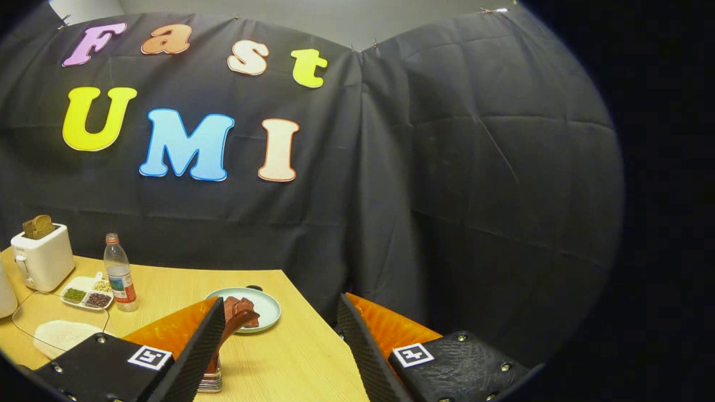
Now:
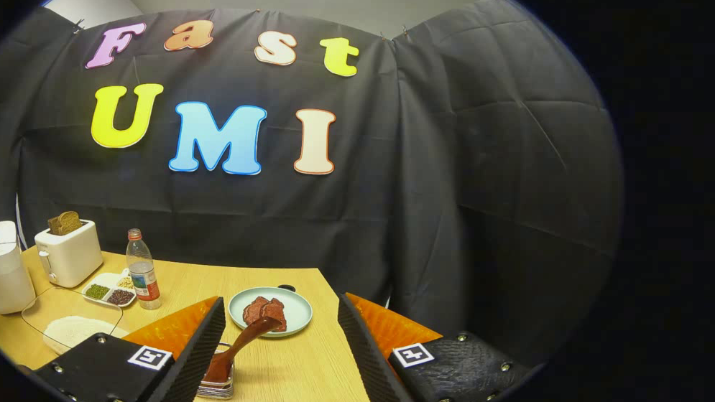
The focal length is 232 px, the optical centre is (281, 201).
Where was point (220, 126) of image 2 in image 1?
[189, 133]
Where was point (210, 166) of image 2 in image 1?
[178, 172]
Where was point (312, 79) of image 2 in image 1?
[280, 89]
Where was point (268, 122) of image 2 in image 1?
[235, 130]
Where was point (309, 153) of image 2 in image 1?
[273, 161]
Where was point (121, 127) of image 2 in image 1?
[93, 130]
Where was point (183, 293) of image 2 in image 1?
[157, 295]
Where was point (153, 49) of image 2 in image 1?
[130, 51]
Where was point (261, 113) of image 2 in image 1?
[229, 122]
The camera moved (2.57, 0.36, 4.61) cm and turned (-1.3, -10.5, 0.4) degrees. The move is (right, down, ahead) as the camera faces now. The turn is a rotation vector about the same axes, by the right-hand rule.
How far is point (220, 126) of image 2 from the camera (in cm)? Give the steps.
In image 1: (189, 133)
Lens distortion: too large to triangulate
Depth by eye ≈ 81.2 cm
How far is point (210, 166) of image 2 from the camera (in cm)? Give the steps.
In image 1: (178, 172)
Lens distortion: too large to triangulate
Depth by eye ≈ 82.0 cm
